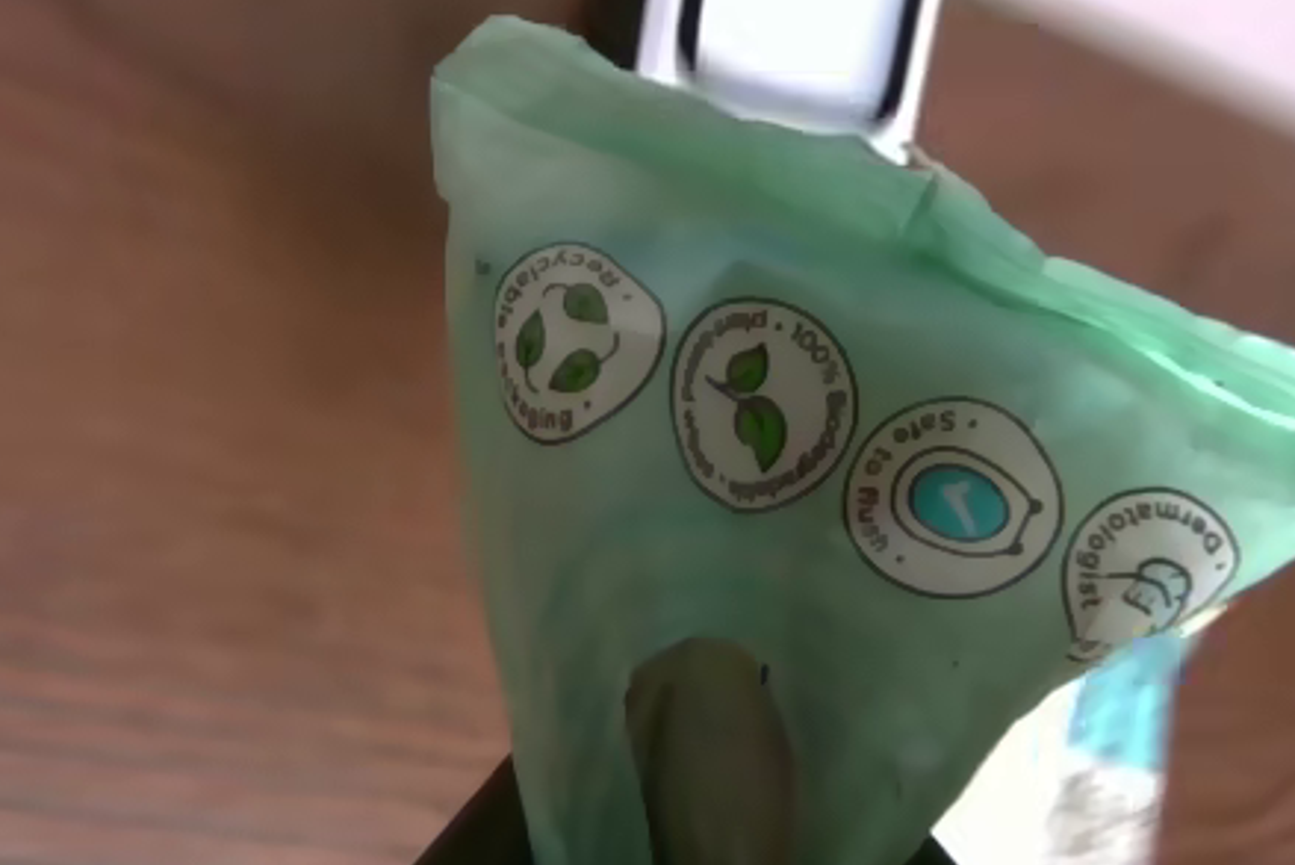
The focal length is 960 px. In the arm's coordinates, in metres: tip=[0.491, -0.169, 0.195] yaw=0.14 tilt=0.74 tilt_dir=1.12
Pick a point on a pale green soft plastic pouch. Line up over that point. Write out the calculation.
Pale green soft plastic pouch: at (868, 524)
Spot straight below the gripper: (658, 801)
Error right in the picture ~ 0.007 m
Error up in the picture ~ 0.026 m
Picture right, in the arm's axes = (cos(yaw), sin(yaw)) = (cos(0.14), sin(0.14)) = (0.990, 0.140)
Picture up, in the arm's axes = (-sin(yaw), cos(yaw)) = (-0.140, 0.990)
Move = error right * picture right + error up * picture up = 0.007 * (0.990, 0.140) + 0.026 * (-0.140, 0.990) = (0.003, 0.027) m
New position = tip + move = (0.491, -0.169) + (0.003, 0.027) = (0.494, -0.142) m
Distance to move = sqrt(0.003**2 + 0.027**2) = 0.027 m
Lined up to begin with (within 0.02 m)? 0.027 >= 0.02, so no
